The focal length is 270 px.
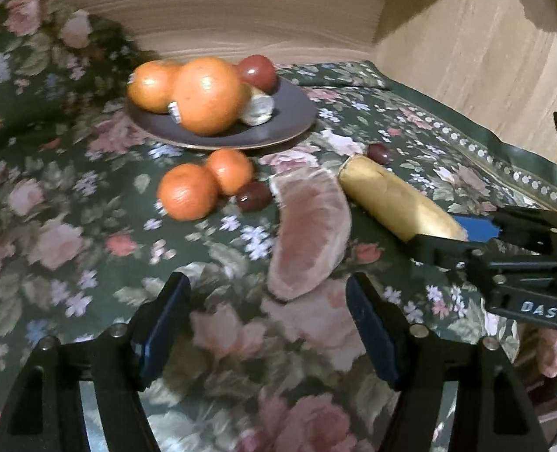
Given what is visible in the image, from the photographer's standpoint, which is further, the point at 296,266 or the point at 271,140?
the point at 271,140

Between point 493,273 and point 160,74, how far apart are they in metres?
0.285

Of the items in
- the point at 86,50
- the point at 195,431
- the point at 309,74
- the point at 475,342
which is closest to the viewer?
the point at 195,431

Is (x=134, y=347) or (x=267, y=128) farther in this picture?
(x=267, y=128)

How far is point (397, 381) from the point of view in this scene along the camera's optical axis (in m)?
0.059

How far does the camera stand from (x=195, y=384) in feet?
0.332

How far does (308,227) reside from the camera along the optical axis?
0.154 meters

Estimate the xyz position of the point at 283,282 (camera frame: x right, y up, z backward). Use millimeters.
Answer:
(3, -29, -139)

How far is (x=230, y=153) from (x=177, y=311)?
0.118 meters

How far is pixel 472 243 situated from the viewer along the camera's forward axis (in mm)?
126

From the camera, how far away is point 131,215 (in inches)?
6.30

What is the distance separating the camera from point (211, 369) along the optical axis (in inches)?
4.26

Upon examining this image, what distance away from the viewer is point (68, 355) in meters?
0.056

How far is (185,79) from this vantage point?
175 millimetres

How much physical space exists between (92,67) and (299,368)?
31.7 cm

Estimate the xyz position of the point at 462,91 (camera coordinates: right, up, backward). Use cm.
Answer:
(29.2, 20.2, -31.0)

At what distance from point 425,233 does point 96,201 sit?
8.82 inches

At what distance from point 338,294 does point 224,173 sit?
103 millimetres

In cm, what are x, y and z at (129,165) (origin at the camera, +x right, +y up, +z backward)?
(-12.0, 4.8, -19.0)

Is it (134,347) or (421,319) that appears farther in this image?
(421,319)

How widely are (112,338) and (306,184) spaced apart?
0.148 meters

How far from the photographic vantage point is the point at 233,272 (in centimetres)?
14.6

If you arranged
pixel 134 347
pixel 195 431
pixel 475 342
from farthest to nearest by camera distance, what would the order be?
1. pixel 475 342
2. pixel 195 431
3. pixel 134 347
